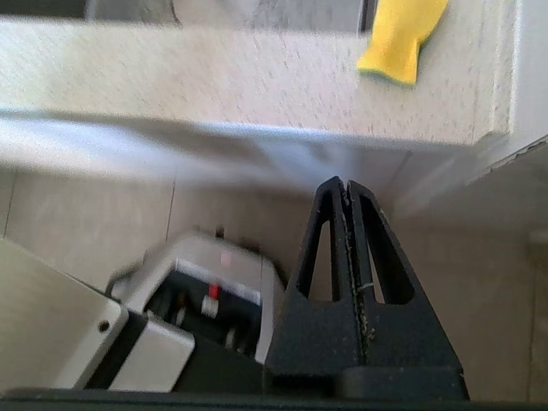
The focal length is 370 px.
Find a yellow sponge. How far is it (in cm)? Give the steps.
Position in the image: (406, 19)
Endpoints: (373, 25), (423, 42)
Size in pixels = √((423 - 373)² + (42 - 25)²) = 53 px
True size ≈ 5.0 cm
Depth = focal length · true size / size in pixels = 370 · 5.0 / 53 = 34.9 cm
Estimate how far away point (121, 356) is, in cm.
36.5
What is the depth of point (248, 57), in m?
0.381
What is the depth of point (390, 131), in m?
0.358
